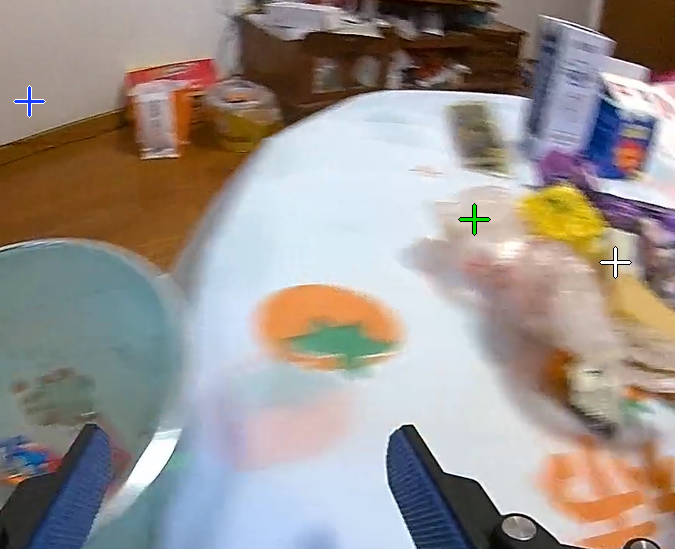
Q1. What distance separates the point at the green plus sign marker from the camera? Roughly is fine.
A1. 0.3 m.

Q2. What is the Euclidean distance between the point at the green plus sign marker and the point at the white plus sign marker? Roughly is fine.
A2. It comes to 0.1 m.

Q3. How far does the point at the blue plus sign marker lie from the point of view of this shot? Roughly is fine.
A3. It's 1.5 m away.

